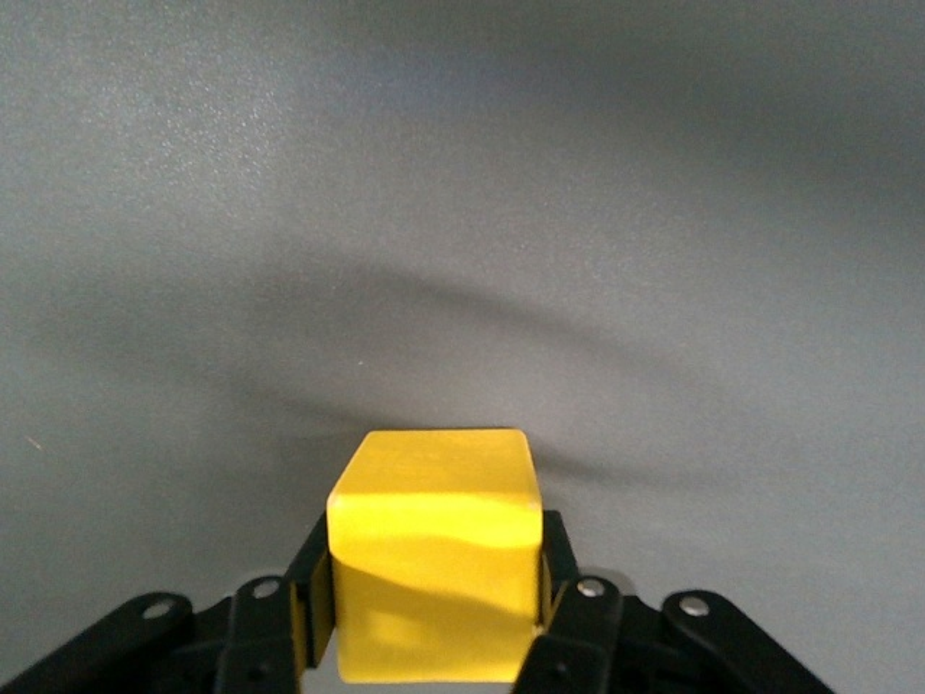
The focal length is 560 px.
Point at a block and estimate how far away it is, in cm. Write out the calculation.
Position in the image: (434, 508)
Endpoints: (331, 556), (541, 556)
Size in pixels = 541 − 331 = 210 px
Real size ≈ 4.9 cm
Distance = focal length × real size / size in pixels = 560 × 4.9 / 210 = 13.1 cm
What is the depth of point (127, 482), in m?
0.176
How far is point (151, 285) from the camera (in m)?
0.167
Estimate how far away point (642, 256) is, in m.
0.170
